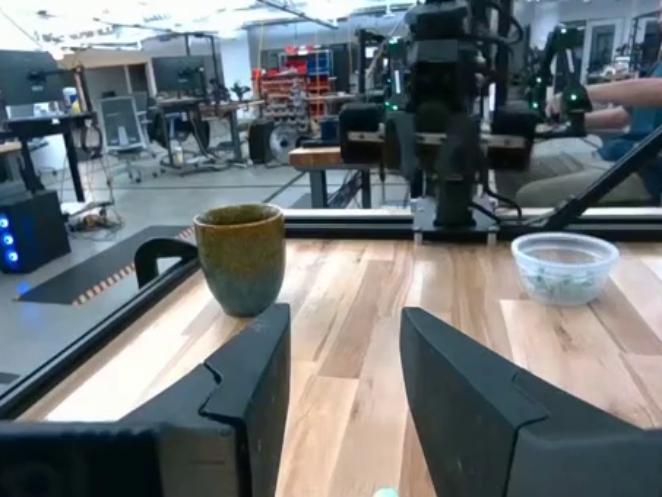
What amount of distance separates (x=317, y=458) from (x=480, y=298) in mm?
297

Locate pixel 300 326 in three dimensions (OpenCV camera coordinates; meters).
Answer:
(-0.034, 0.086, 0.519)

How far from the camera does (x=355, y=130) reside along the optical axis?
0.49 m

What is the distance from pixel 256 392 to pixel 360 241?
27.84 inches

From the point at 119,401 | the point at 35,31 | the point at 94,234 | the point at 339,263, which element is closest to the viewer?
the point at 119,401

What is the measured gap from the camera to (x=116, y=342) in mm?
507

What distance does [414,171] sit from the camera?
45.0 centimetres

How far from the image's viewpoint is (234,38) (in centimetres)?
511.3

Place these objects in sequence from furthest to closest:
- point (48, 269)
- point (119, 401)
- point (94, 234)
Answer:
point (94, 234) > point (48, 269) > point (119, 401)

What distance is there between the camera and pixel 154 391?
1.384 feet

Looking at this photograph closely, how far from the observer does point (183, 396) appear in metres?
0.07

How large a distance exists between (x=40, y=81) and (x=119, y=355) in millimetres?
3980

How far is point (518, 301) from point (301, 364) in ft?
0.86

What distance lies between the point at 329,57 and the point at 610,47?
2.57 m

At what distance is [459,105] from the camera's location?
463mm

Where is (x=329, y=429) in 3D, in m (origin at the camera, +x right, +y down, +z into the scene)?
(-0.002, 0.140, 0.366)

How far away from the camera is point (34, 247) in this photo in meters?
3.34

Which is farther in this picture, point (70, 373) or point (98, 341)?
point (98, 341)

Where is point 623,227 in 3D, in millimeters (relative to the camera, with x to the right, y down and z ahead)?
(420, -31, 697)

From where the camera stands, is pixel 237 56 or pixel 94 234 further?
pixel 237 56

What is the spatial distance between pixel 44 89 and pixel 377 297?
404.3 cm

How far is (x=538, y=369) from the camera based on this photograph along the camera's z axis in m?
0.42

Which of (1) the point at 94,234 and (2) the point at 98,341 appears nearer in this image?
(2) the point at 98,341
